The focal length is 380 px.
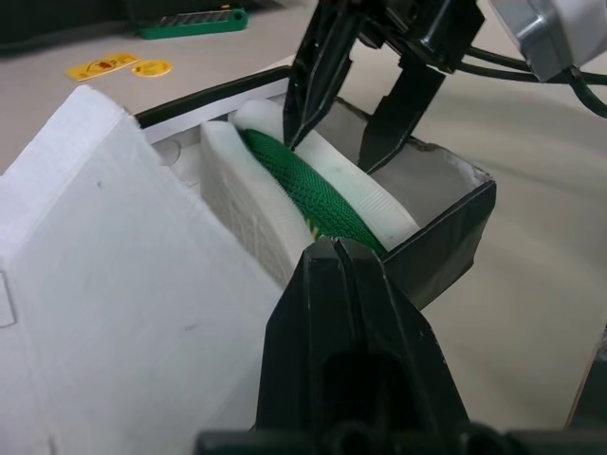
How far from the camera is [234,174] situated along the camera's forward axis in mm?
198

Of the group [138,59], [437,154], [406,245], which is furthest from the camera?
[138,59]

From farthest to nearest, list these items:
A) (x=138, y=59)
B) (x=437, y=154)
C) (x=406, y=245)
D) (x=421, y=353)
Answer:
(x=138, y=59), (x=437, y=154), (x=406, y=245), (x=421, y=353)

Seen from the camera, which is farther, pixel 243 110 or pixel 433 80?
pixel 243 110

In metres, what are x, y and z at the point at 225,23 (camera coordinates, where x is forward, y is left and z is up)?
(0.475, 0.100, 0.265)

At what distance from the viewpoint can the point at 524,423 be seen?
172 millimetres

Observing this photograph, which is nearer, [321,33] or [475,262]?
[321,33]

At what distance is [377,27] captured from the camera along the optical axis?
0.17 metres

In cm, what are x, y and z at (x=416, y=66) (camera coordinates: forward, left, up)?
(18.6, -5.7, 8.2)

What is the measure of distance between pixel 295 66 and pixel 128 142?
0.10 metres

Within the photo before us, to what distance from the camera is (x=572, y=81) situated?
0.481 ft

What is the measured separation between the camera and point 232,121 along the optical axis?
248 millimetres

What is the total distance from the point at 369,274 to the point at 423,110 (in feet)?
0.49

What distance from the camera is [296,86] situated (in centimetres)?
19.7

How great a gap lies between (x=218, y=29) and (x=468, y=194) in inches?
16.79

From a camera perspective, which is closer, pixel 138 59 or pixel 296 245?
pixel 296 245

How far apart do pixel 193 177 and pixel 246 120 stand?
0.05 metres

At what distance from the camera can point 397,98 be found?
0.20 meters

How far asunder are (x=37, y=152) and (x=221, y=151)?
0.336 ft

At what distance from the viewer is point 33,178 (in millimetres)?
207

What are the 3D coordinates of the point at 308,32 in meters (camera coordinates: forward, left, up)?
(0.177, -0.003, 0.094)

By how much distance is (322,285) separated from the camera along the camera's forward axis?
0.225ft

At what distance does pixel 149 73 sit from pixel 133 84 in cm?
2.7
